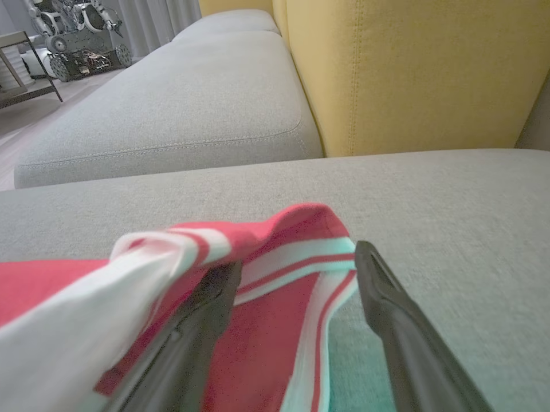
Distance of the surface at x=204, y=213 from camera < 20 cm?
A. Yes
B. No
B
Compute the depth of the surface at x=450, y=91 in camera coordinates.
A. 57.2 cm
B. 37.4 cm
B
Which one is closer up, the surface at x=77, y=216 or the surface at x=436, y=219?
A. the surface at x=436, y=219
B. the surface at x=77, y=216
A
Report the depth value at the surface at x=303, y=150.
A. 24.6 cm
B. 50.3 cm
B
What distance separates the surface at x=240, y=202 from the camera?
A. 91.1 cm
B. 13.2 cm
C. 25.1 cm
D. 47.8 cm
C
